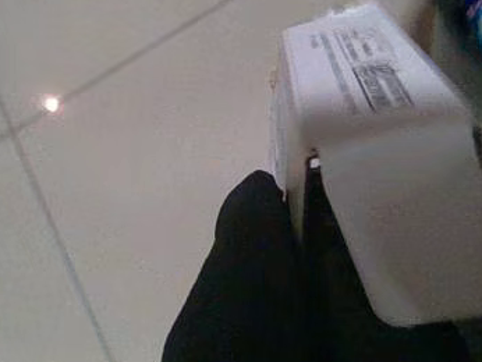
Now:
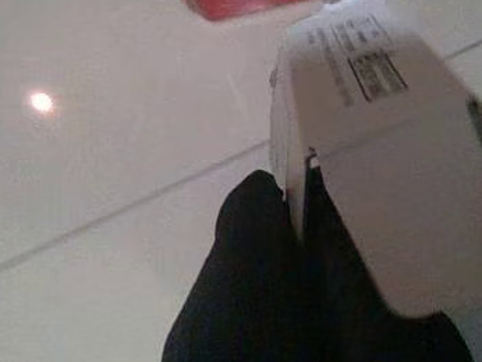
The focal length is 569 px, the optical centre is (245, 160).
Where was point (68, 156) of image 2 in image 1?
[94, 11]
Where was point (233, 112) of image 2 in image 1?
out of view
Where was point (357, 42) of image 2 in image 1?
moved
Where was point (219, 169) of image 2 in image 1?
out of view
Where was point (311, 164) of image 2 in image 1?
on the gripper
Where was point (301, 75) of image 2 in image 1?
moved
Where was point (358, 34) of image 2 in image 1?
moved
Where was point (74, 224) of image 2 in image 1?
[104, 64]
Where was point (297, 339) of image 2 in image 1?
on the gripper
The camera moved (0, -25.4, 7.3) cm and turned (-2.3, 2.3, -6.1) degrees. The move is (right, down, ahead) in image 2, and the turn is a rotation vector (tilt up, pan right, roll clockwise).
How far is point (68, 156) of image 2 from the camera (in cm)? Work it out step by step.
Match in image 1: (94, 11)
Lens distortion: small
Corrected for the turn = (94, 11) rotated by (2.3, -2.3, 6.1) degrees = (86, -32)
Parallax in y = -32 - 156 = -188 px
Pixels from centre = -32 - 160 = -192 px
Depth = (focal length * move down - pixels from centre * move ahead) / parallax = (569 * (-25.4) - (-192) * 7.3) / (-188) = (-14452.6 - (-1401.6)) / (-188) = -13051 / (-188) = 69.4 cm
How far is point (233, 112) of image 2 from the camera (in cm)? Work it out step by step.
Match in image 1: out of view, so can't triangulate
Depth by eye ~ 67.1 cm
